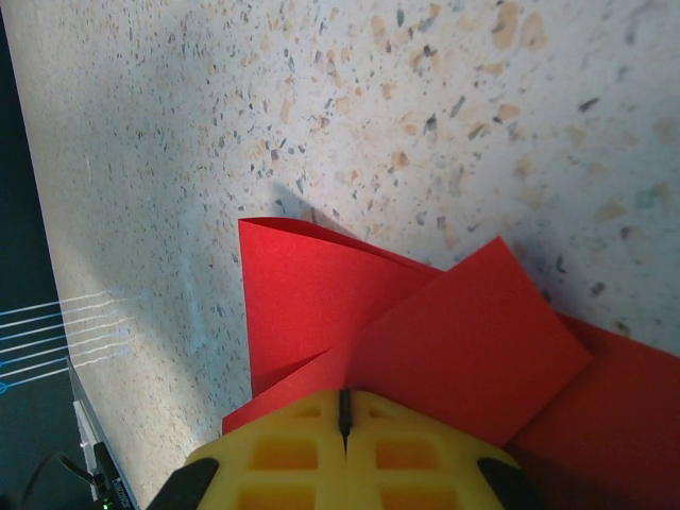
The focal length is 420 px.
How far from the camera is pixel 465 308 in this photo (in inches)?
2.59

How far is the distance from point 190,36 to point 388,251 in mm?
98

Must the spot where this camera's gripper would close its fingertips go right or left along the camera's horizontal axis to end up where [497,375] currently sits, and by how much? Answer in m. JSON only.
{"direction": "right", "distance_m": 0.023}

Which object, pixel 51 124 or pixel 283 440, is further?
pixel 51 124

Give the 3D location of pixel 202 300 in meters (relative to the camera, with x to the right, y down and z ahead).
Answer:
(-0.053, 0.016, 0.159)

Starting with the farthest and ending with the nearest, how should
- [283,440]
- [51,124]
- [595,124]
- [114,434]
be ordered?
1. [114,434]
2. [51,124]
3. [283,440]
4. [595,124]

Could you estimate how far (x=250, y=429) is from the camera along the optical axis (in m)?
0.071

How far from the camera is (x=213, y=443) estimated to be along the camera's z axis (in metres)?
0.067

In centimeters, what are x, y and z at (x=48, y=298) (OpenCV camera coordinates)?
(-43.0, 5.7, 60.3)

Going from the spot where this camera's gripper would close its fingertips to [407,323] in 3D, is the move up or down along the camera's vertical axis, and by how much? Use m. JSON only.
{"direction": "up", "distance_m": 0.023}

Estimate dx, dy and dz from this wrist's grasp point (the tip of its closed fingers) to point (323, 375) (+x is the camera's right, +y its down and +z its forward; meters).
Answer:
(-0.005, -0.008, 0.002)

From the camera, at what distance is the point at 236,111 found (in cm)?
11.4

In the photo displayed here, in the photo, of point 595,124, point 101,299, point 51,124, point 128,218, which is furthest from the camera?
point 51,124

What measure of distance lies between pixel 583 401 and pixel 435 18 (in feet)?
0.197

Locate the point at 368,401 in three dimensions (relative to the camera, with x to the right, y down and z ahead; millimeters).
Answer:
(5, 28, 83)

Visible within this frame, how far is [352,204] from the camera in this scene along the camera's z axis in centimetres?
8.5

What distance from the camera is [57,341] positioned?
2.051ft

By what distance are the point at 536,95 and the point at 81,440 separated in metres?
0.835

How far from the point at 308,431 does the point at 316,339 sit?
0.028m

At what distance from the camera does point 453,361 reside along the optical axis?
0.229 ft

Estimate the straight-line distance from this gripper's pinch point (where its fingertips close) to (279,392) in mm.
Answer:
23

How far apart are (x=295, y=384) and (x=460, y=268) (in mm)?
56

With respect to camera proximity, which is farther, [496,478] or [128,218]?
[128,218]

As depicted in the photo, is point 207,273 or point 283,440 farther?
point 207,273

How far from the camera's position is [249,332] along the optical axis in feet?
0.383

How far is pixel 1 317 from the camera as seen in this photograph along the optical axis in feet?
1.885

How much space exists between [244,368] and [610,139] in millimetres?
123
